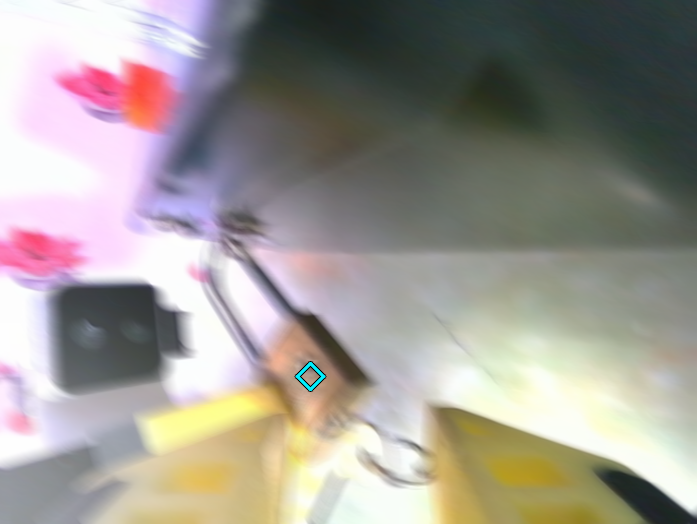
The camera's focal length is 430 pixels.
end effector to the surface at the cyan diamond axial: 1.2 centimetres
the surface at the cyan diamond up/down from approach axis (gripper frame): 0.4 centimetres up
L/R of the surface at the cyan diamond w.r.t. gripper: Left
